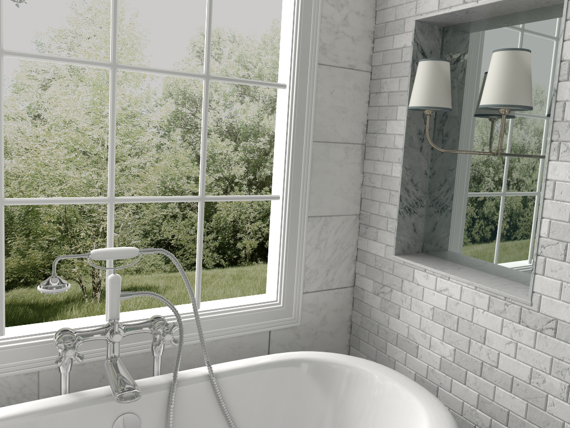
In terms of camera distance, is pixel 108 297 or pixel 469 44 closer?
pixel 108 297

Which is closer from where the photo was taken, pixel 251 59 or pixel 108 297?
pixel 108 297

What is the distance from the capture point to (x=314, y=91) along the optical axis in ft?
7.64

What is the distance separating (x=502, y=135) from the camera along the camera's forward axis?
1816 millimetres

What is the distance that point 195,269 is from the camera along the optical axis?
25.2 feet

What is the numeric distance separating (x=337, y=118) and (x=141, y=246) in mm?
5434

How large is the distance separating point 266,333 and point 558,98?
1.59 metres

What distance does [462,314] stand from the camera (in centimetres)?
202

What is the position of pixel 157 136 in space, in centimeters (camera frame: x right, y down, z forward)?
(-183, -82, 710)

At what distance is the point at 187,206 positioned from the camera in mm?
7469

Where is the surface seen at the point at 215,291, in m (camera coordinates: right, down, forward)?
(-1.11, 1.57, 7.90)

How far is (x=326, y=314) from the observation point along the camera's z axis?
2549 millimetres

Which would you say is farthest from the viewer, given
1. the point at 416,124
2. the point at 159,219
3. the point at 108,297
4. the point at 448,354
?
the point at 159,219

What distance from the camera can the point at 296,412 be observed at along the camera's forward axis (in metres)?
2.08

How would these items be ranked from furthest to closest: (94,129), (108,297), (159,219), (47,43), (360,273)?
(159,219) → (94,129) → (47,43) → (360,273) → (108,297)

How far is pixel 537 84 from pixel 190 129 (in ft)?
19.5

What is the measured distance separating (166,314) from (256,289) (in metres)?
6.25

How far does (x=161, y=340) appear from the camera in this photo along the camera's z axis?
1.82 m

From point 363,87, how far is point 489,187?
0.79 m

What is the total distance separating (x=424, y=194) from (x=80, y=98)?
5464 mm

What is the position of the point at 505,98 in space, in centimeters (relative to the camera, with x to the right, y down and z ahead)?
(77, -33, 173)

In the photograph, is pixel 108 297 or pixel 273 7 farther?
pixel 273 7

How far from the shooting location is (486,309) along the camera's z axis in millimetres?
1925
